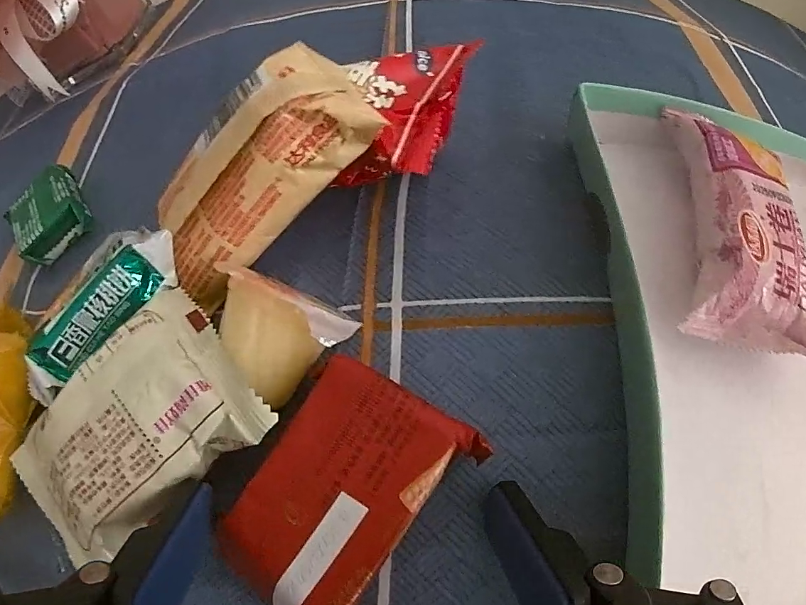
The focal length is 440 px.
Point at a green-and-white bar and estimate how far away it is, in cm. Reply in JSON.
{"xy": [94, 320], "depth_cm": 12.7}
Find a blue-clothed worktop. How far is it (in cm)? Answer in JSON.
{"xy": [480, 262], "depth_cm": 14.1}
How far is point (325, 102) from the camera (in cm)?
10.7
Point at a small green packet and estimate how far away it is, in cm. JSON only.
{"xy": [47, 214], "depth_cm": 17.4}
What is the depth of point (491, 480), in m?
0.12
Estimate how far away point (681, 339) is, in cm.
11.3
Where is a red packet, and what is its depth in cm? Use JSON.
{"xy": [338, 491], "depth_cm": 10.3}
